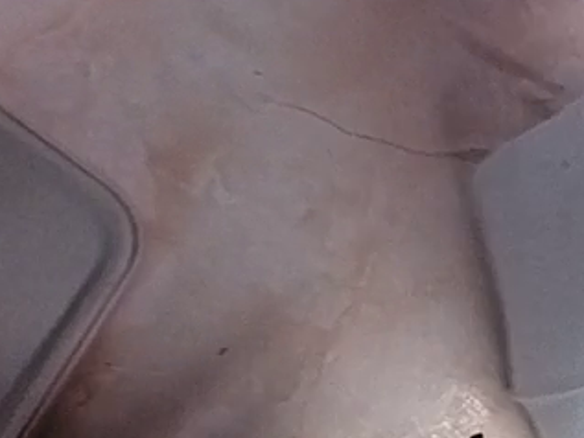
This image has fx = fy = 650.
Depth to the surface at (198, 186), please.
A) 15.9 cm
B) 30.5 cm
A)
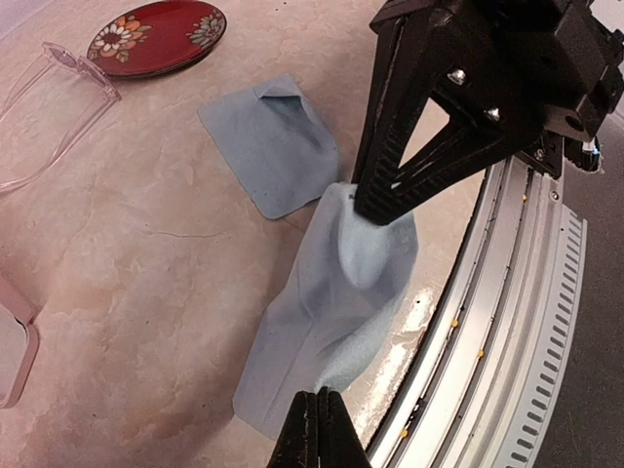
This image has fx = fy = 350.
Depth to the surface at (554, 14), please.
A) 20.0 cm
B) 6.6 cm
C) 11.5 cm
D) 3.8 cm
B)
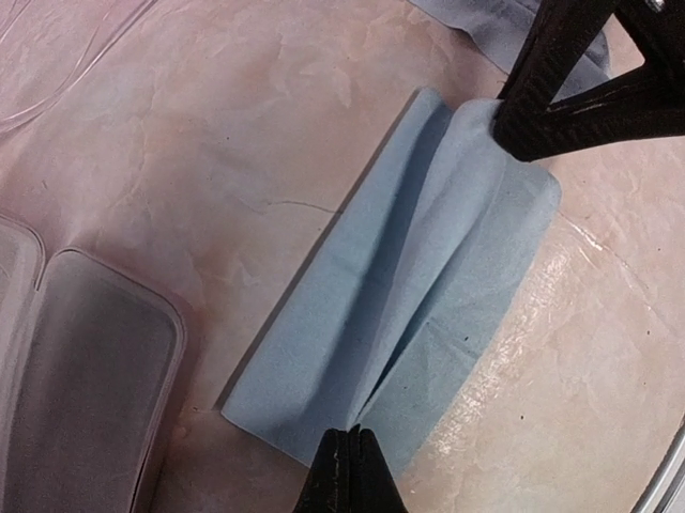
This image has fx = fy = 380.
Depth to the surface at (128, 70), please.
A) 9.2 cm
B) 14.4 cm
B)
